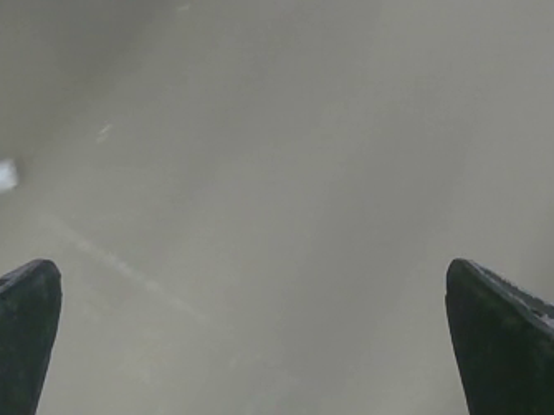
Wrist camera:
pixel [323, 382] camera distance: 43.8 cm
pixel [462, 339] ↔ pixel [124, 95] distance: 28.1 cm
distance camera to pixel [95, 240]: 37.8 cm
pixel [164, 55] observed depth: 37.5 cm
camera range gap pixel [525, 219] over pixel [144, 197]: 8.7 cm
pixel [462, 339] depth from viewpoint: 13.8 cm
pixel [95, 240] to pixel [323, 382] dist: 17.9 cm
